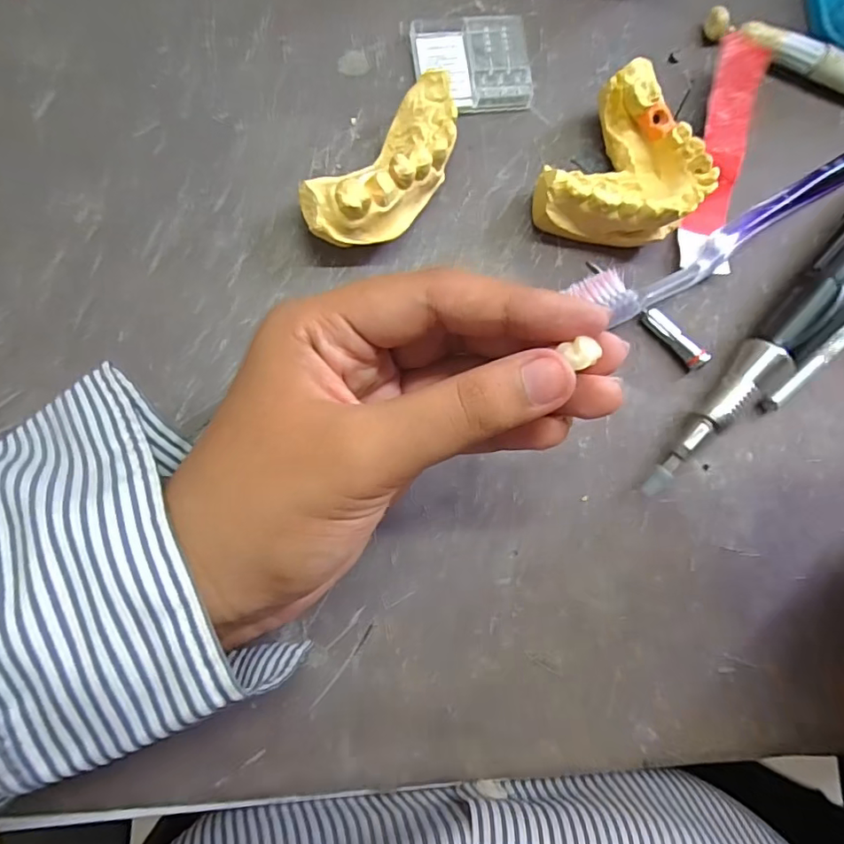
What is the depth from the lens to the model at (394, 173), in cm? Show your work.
Opposite edges: (314, 236), (457, 108)
True size parallel to the image plane ≈ 6.9 cm
Apparent size = √((457 − 314)² + (236 − 108)²) = 192 px
Focal length ≈ 530 px
Distance = focal length × true size ÷ apparent size = 530 × 6.9 ÷ 192 = 19.0 cm
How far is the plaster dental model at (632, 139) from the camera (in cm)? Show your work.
Opposite edges: (662, 90), (532, 225)
True size parallel to the image plane ≈ 7.0 cm
Apparent size = √((662 − 532)² + (225 − 90)²) = 187 px
Distance = focal length × true size ÷ apparent size = 530 × 7.0 ÷ 187 = 19.8 cm
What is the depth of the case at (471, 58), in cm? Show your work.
Opposite edges: (413, 67), (530, 67)
True size parallel to the image plane ≈ 4.6 cm
Apparent size = 530 − 413 = 117 px
Distance = focal length × true size ÷ apparent size = 530 × 4.6 ÷ 117 = 20.8 cm
